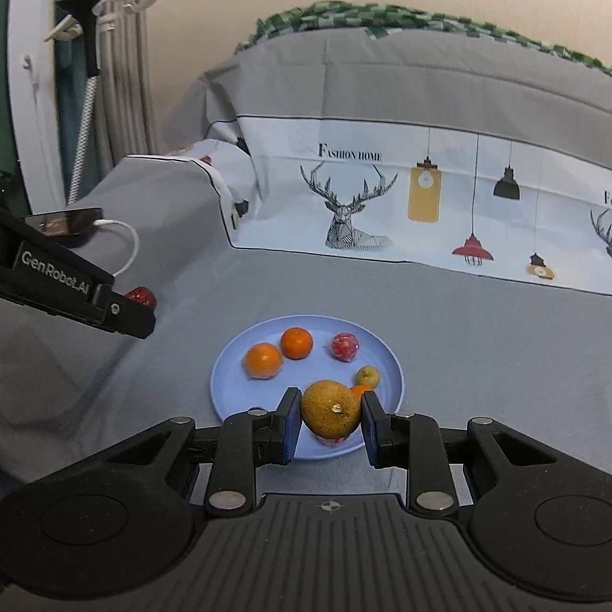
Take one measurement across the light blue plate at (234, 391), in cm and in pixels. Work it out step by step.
Actual size ≈ 19.8 cm
Opposite edges: (212, 369), (398, 362)
Size in pixels = √((398 − 212)² + (369 − 362)²) = 186 px
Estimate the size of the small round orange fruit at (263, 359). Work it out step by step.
Actual size ≈ 3.8 cm
Opposite edges: (263, 342), (263, 378)
Size in pixels = 378 − 342 = 36 px
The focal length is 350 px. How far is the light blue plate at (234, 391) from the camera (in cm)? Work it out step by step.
Distance = focal length × actual size / size in pixels = 350 × 19.8 / 186 = 37.3 cm
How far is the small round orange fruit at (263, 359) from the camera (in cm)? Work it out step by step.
Distance = focal length × actual size / size in pixels = 350 × 3.8 / 36 = 36.9 cm
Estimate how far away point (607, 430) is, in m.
0.301
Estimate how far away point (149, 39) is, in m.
0.730
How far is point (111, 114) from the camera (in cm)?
66.1
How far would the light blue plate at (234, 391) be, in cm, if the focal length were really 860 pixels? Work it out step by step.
Distance = focal length × actual size / size in pixels = 860 × 19.8 / 186 = 91.5 cm
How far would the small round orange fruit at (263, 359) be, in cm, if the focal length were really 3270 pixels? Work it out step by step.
Distance = focal length × actual size / size in pixels = 3270 × 3.8 / 36 = 345.2 cm
